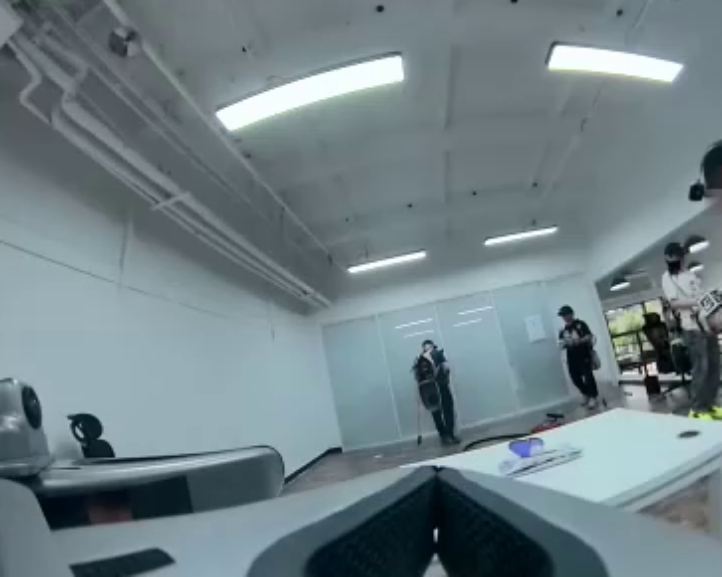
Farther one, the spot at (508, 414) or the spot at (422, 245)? The spot at (422, 245)
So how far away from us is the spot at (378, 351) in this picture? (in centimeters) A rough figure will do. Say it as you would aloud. Five hundred forty centimetres
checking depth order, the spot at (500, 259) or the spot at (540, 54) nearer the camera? The spot at (540, 54)
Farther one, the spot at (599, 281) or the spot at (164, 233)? The spot at (599, 281)
